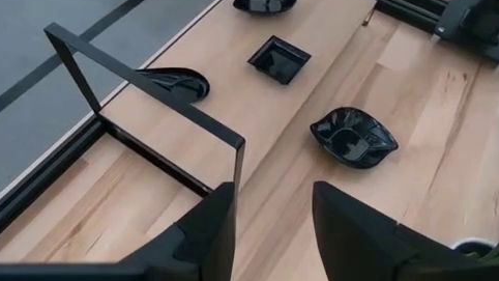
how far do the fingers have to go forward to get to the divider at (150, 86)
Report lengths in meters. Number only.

0.159

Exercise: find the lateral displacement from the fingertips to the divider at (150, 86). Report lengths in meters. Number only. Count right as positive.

-0.084

